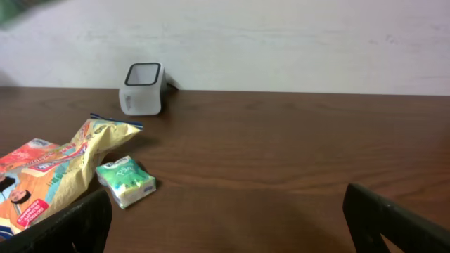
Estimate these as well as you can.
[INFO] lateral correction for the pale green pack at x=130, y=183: left
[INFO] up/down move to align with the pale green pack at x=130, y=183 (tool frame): 116 mm down
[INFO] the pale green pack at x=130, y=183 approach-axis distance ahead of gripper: 161 mm
